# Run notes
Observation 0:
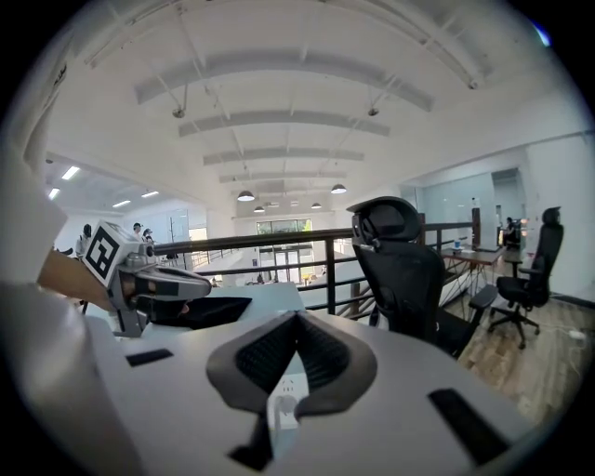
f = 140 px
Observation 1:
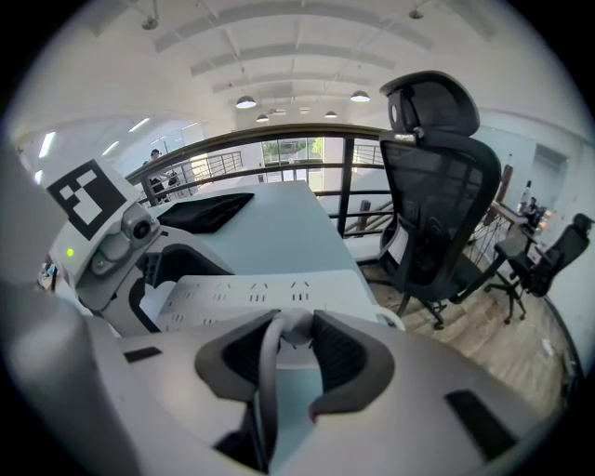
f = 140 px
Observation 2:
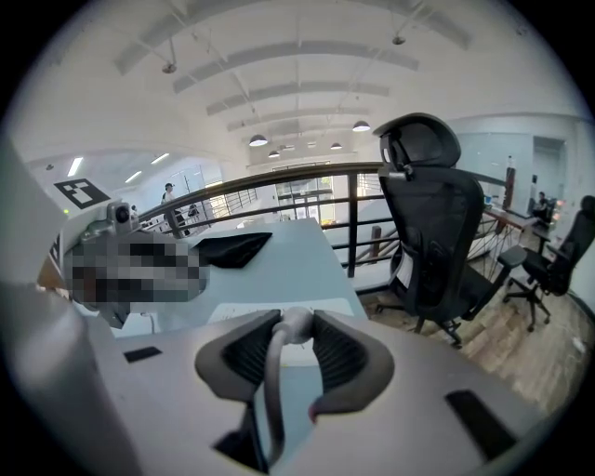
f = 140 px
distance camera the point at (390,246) 2.55 m
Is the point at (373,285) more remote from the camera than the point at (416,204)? Yes
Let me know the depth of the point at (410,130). 0.27 m
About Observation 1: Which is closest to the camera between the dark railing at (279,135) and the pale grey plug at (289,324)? The pale grey plug
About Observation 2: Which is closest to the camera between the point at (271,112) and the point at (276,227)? The point at (276,227)
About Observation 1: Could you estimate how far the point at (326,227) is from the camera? 0.28 m
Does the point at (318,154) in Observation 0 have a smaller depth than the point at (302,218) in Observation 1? No
